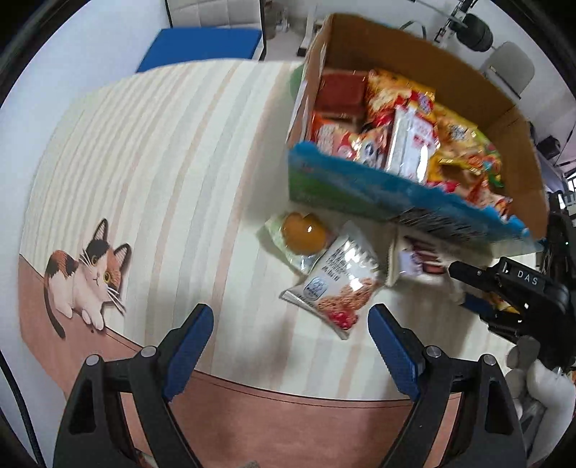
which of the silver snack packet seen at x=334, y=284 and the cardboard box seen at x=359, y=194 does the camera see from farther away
The silver snack packet
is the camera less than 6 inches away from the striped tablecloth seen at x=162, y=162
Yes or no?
No
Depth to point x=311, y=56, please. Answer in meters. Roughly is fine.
0.14 meters
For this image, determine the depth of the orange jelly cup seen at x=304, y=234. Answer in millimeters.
212 millimeters
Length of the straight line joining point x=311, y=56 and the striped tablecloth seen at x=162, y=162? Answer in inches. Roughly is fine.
9 inches
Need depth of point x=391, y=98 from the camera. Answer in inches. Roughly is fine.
8 inches
